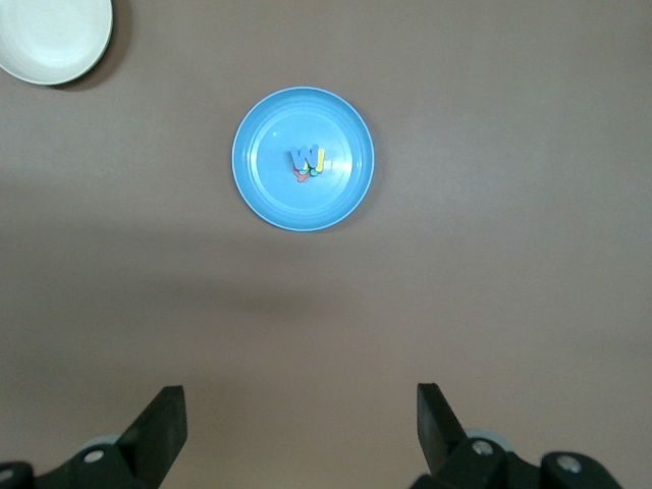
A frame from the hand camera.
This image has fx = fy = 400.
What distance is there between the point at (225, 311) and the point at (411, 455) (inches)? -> That's roughly 14.5 inches.
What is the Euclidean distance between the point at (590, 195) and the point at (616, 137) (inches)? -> 3.3 inches or so.
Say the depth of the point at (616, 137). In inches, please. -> The camera is 21.3 inches from the point at (616, 137).
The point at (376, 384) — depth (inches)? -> I'd estimate 23.7 inches.
